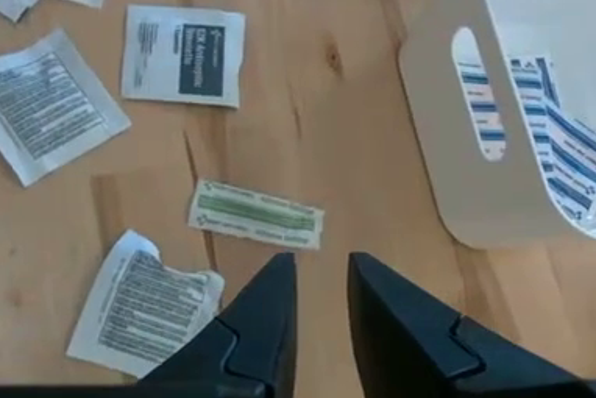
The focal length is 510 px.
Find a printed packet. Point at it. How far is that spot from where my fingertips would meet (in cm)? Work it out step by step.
Where the fingertips would meet: at (333, 279), depth ≈ 10.9 cm
Printed packet: at (144, 308), depth ≈ 20.9 cm
Forward = object depth - fingertip depth = 20.9 - 10.9 = 10.0 cm
Right of the fingertips ≈ -6.8 cm
Down from the fingertips ≈ 2.9 cm
Straight-line distance = √(forward² + right² + down²) = √(10.0² + (-6.8)² + 2.9²) = 12.4 cm
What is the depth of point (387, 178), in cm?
25.6
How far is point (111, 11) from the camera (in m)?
0.241
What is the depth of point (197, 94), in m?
0.239
